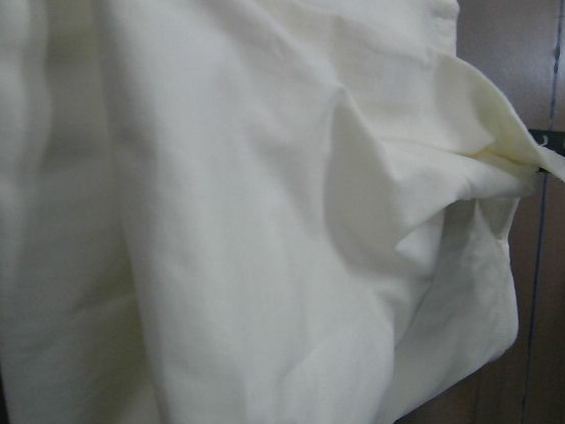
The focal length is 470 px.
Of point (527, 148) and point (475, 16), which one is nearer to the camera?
point (527, 148)

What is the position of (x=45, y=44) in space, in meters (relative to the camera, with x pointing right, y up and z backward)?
(-0.067, 0.048, -0.134)

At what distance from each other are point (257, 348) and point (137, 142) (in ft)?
0.252

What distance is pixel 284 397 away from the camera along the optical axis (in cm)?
16.5

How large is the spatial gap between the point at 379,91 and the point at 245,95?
0.100 m

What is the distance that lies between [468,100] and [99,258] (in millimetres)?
233

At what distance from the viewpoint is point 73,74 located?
0.140m

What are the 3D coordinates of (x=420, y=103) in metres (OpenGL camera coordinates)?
(0.078, 0.061, -0.266)

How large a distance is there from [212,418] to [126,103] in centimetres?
9.3

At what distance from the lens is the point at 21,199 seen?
0.434 ft

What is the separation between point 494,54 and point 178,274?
13.75 inches

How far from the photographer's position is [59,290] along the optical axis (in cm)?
14.1

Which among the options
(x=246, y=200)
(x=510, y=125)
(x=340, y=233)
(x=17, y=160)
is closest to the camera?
(x=17, y=160)

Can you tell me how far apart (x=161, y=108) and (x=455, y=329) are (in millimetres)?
264

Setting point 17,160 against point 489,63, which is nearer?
point 17,160

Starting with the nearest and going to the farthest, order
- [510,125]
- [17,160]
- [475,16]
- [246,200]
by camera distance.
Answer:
[17,160], [246,200], [510,125], [475,16]

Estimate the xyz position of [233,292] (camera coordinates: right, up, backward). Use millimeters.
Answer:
(-15, -26, -149)

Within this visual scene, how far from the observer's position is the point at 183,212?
0.135m

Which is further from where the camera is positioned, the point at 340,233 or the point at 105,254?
the point at 340,233

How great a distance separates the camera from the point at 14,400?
13.5cm

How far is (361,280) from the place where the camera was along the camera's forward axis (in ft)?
0.724

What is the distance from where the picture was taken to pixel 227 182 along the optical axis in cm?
15.4

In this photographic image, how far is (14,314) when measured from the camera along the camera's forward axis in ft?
0.439
